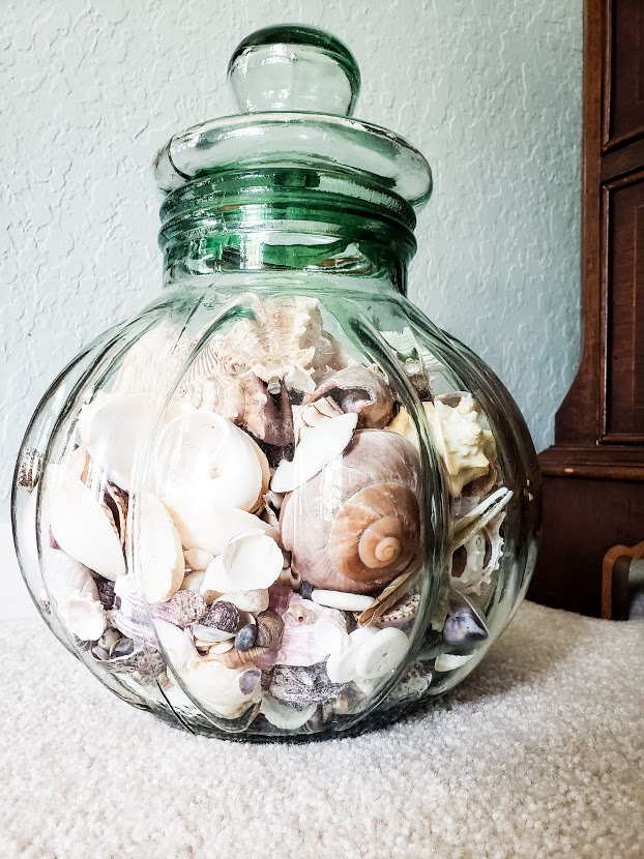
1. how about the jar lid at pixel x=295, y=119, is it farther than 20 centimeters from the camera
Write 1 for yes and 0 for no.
1
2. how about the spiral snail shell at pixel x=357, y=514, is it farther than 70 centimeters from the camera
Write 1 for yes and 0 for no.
0
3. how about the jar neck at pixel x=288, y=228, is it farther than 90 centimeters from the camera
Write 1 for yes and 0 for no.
0
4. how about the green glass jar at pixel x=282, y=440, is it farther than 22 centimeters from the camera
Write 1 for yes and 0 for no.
1
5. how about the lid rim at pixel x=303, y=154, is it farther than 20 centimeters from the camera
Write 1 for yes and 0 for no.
1
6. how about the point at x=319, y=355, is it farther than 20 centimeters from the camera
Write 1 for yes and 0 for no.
1
